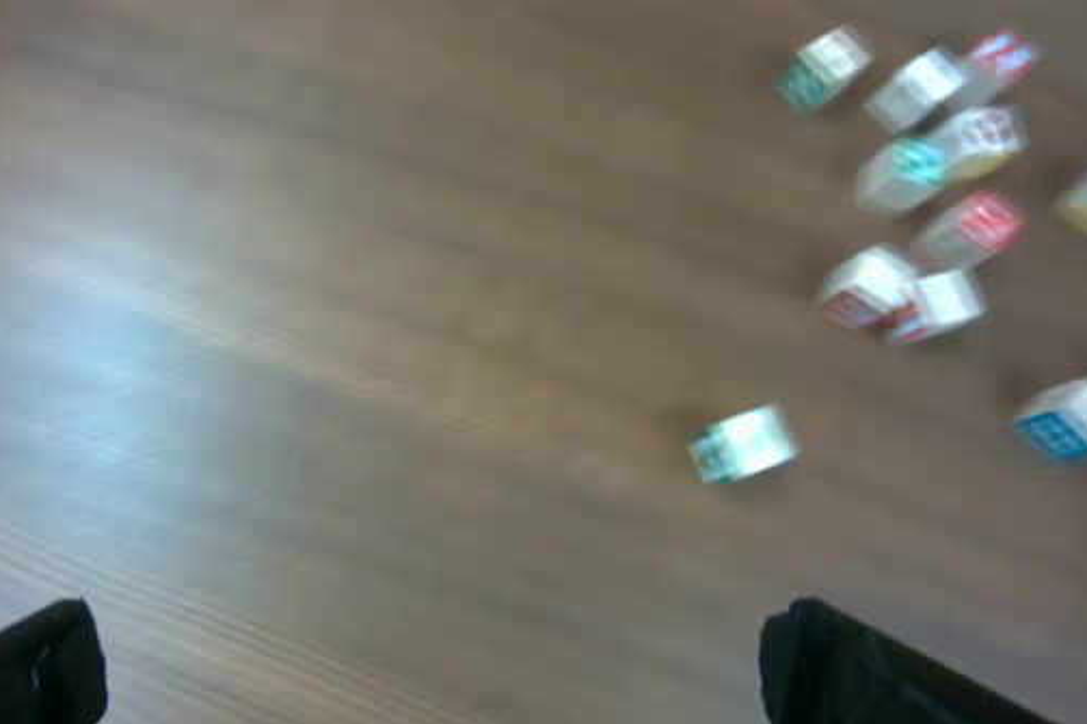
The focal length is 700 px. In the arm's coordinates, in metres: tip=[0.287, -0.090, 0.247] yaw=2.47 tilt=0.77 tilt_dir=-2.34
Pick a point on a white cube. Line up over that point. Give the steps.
White cube: pixel (945, 303)
Where the gripper would land: (391, 619)
Offset right in the picture ≈ 0.305 m
Offset up in the picture ≈ 0.172 m
Picture right, in the arm's axes = (cos(yaw), sin(yaw)) = (cos(2.47), sin(2.47)) = (-0.783, 0.622)
Picture up, in the arm's axes = (-sin(yaw), cos(yaw)) = (-0.622, -0.783)
Move = offset right · picture right + offset up · picture up = 0.305 · (-0.783, 0.622) + 0.172 · (-0.622, -0.783) = (-0.346, 0.055) m
New position = tip + move = (0.287, -0.090) + (-0.346, 0.055) = (-0.059, -0.035) m
Distance to move = √((-0.346)² + 0.055²) = 0.350 m
Lined up to begin with (within 0.02 m)? 0.350 ≥ 0.02, so no
